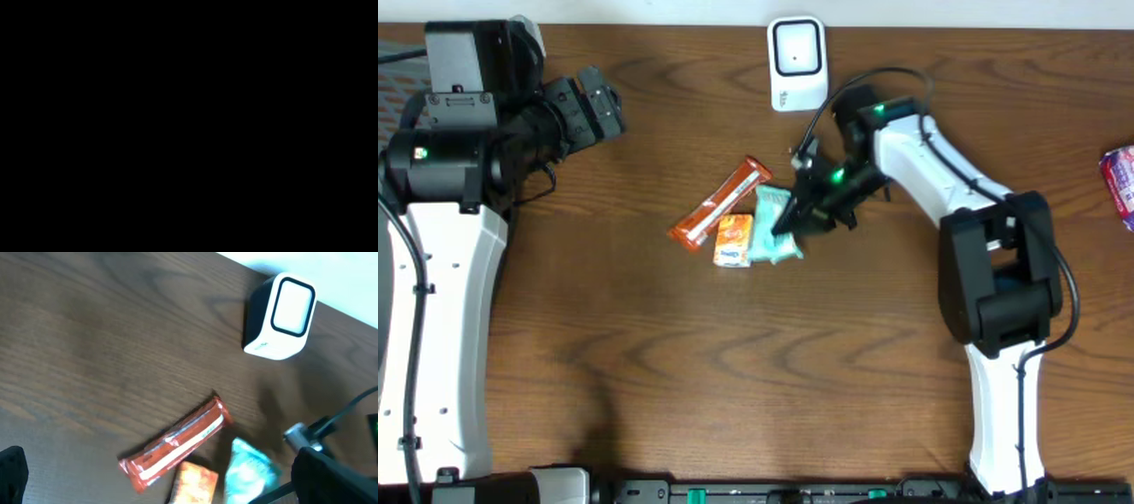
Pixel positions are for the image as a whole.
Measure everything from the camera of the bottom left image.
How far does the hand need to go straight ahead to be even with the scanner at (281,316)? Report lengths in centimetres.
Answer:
Roughly 33.8 cm
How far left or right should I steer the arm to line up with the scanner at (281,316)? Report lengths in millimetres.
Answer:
185 mm to the right
